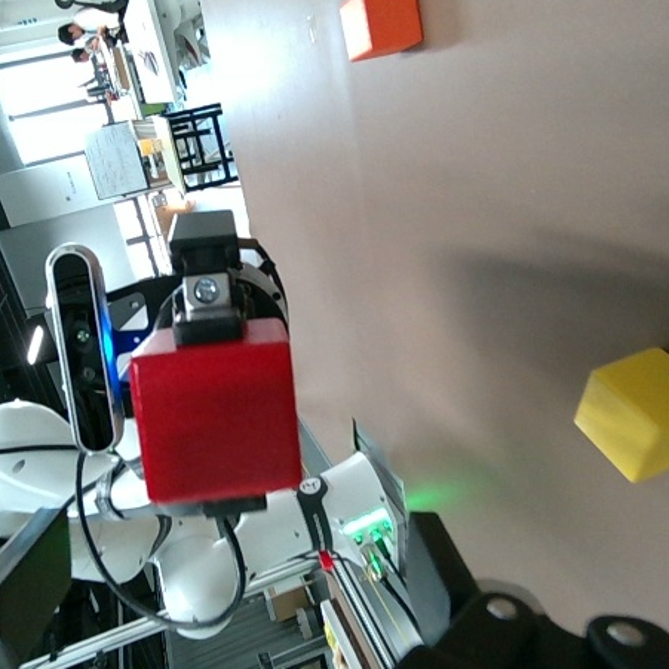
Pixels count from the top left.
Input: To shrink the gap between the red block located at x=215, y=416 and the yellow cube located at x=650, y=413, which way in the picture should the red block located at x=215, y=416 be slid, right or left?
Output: right
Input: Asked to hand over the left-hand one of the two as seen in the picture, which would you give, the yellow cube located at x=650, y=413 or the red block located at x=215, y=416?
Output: the red block
